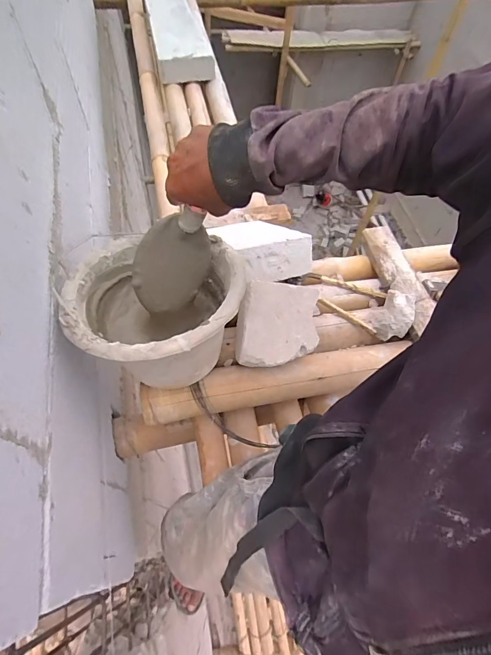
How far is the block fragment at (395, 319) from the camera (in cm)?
68.4
